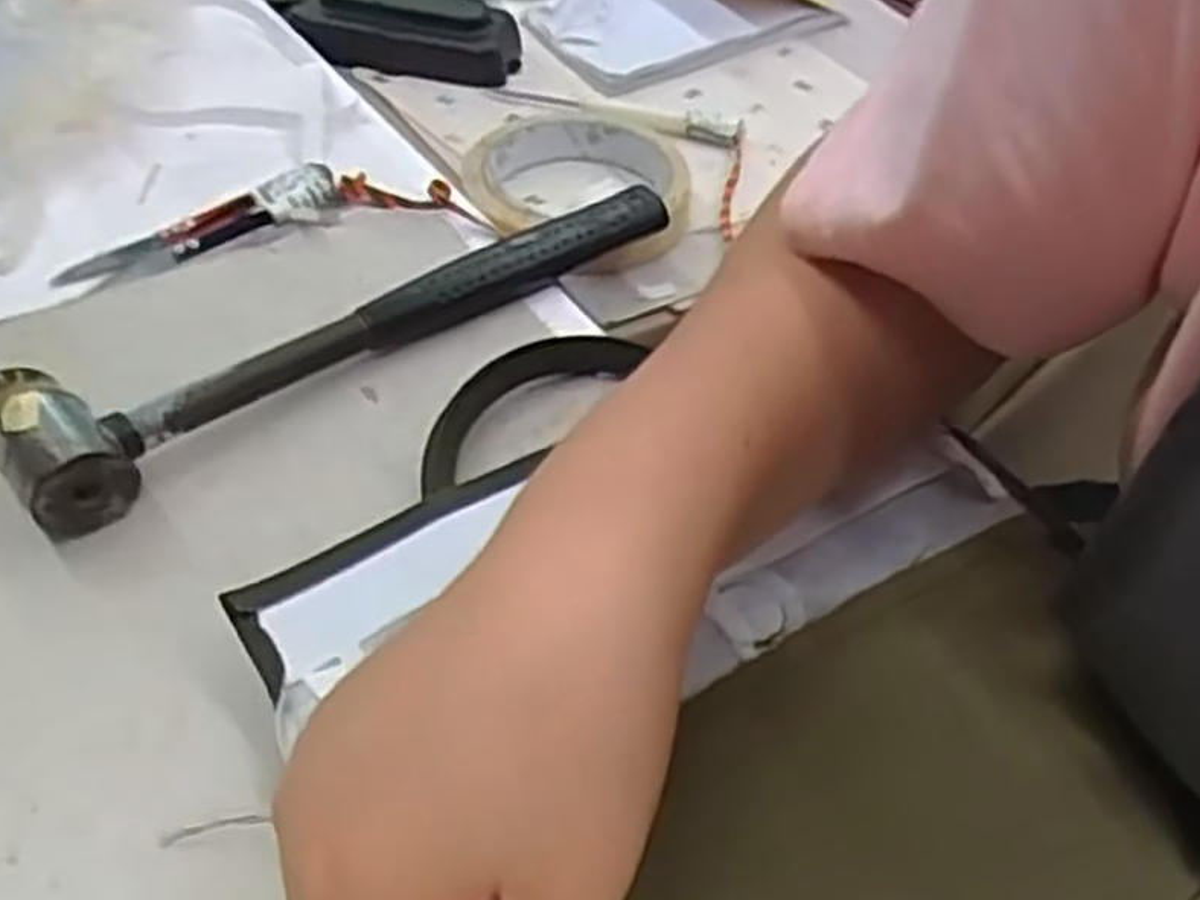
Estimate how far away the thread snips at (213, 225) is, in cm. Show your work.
Endpoints: (54, 277), (339, 182)
Actual size ~ 11.3 cm
Apparent size = sqrt((339 - 54)**2 + (277 - 182)**2) = 300 px
Focal length ~ 1140 px
Distance = focal length * actual size / apparent size = 1140 * 11.3 / 300 = 42.9 cm
